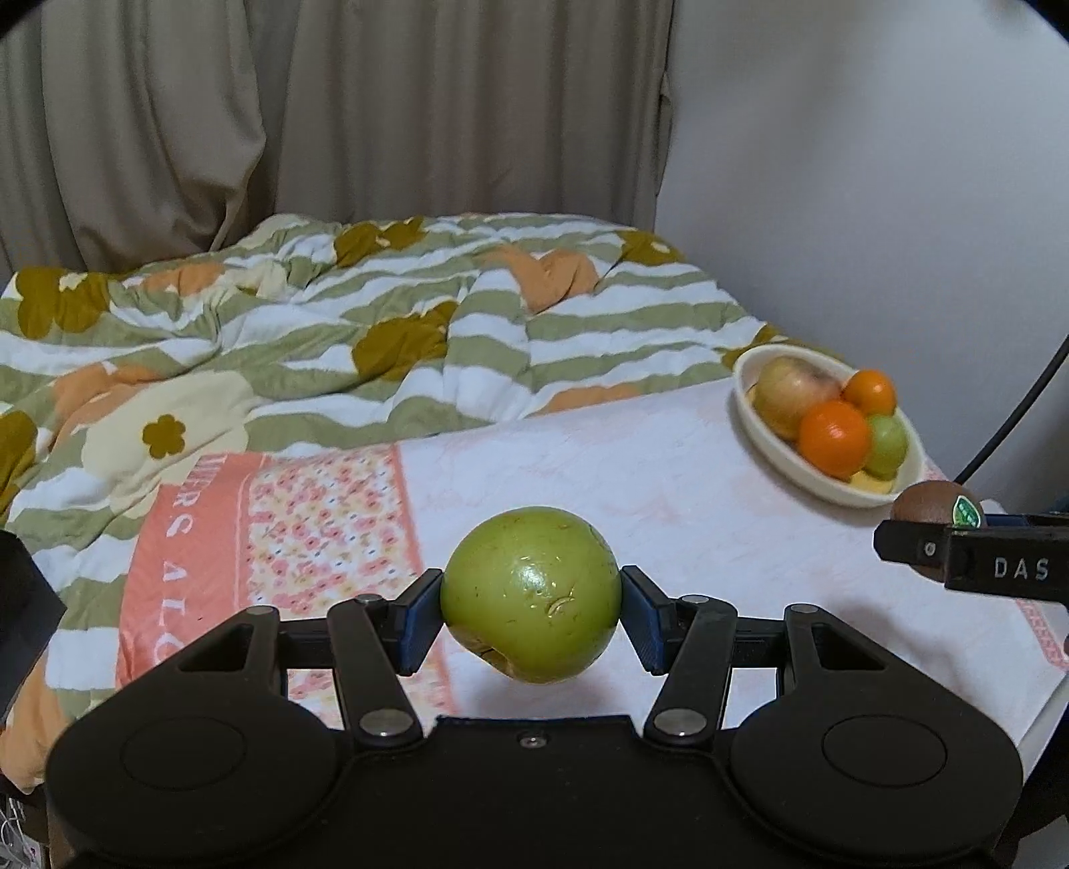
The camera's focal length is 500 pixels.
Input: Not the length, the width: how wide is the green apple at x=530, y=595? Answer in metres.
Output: 0.049 metres
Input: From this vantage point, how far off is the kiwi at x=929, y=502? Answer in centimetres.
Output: 16.9 centimetres
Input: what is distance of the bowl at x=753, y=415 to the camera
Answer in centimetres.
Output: 35.3 centimetres
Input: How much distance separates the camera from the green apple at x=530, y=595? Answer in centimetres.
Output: 12.2 centimetres
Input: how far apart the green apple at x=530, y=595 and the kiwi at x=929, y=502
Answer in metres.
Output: 0.182 metres
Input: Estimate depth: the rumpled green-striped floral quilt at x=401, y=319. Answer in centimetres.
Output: 77.4 centimetres
